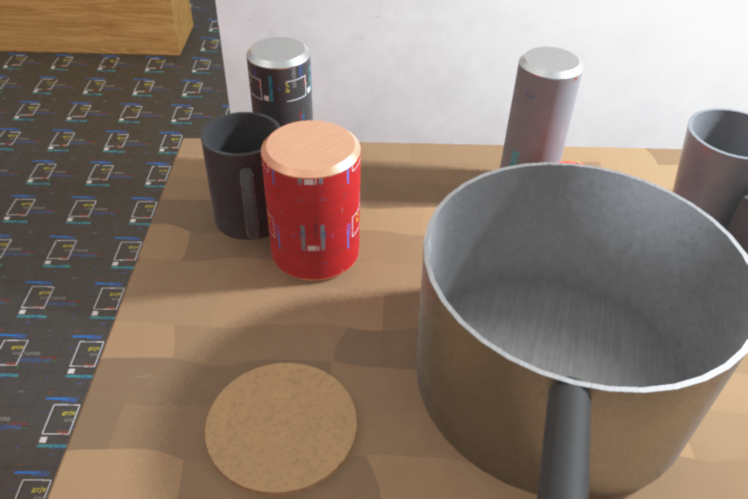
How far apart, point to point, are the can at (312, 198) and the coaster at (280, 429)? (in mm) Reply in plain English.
The coaster at (280, 429) lies at a distance from the can at (312, 198) of about 163 millimeters.

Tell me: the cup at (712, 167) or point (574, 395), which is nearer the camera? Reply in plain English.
Of the cup at (712, 167) and point (574, 395), the camera is closer to point (574, 395).

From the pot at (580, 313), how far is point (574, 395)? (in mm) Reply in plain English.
The distance of the pot at (580, 313) from point (574, 395) is about 205 millimeters.

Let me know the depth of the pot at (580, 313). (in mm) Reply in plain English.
The picture puts the pot at (580, 313) at a depth of 537 millimeters.

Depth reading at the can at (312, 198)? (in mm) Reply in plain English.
The depth at the can at (312, 198) is 501 millimeters.

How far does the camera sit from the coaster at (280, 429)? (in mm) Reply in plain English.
The distance between the lens and the coaster at (280, 429) is 453 millimeters.

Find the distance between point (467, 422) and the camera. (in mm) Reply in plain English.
The estimated depth of point (467, 422) from the camera is 420 millimeters.

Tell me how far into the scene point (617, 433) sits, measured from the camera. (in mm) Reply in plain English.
The z-distance from the camera to point (617, 433) is 372 millimeters.

